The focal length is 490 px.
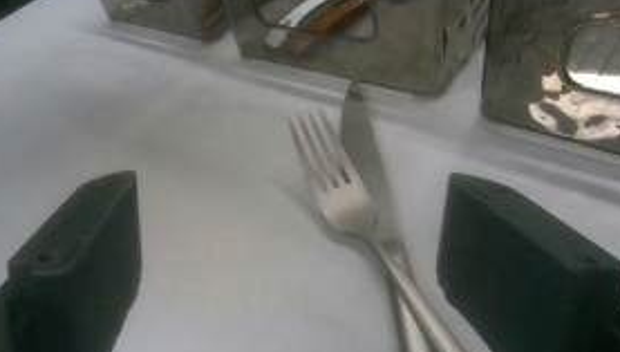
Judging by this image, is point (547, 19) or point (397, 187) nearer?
point (547, 19)

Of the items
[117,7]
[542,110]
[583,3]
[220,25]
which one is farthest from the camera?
[117,7]

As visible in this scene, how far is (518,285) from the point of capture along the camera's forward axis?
0.271 ft

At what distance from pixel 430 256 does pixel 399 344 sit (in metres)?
0.041

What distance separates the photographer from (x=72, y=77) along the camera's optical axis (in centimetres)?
37.2

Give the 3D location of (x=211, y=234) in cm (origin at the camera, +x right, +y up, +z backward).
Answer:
(-4.8, -2.8, -23.4)

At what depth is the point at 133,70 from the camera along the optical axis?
36.2 centimetres

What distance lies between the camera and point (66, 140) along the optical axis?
0.312 metres

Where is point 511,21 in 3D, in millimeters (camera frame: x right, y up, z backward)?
(82, 64, -212)

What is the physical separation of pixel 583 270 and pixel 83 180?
271 mm

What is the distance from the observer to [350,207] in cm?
22.5

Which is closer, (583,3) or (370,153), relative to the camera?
(583,3)

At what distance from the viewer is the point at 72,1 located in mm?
489

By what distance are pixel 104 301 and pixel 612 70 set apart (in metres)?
0.205

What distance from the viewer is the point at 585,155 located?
23.3 cm

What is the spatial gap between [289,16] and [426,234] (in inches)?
7.48

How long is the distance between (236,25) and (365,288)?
0.204 m

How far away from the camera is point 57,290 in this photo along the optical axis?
61mm

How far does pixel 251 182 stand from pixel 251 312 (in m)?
0.076

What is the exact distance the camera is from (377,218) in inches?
8.66

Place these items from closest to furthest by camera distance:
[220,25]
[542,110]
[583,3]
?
[583,3] → [542,110] → [220,25]

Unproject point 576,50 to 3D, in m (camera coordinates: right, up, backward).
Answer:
(0.103, 0.049, -0.205)

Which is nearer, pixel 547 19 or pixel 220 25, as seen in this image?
pixel 547 19
